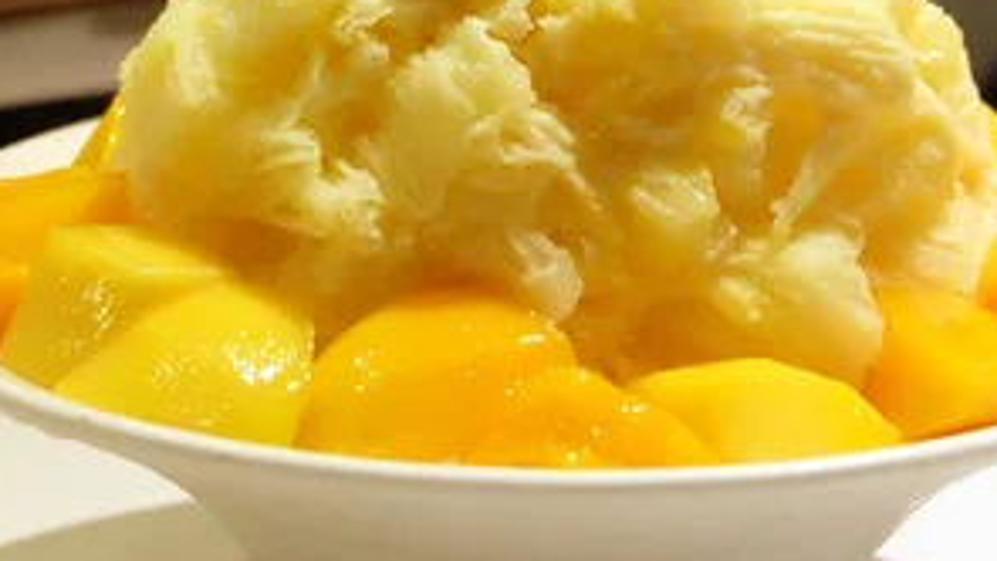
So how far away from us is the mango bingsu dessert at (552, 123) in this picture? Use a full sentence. Judging by eye, the mango bingsu dessert at (552, 123) is 0.453 meters from the camera.
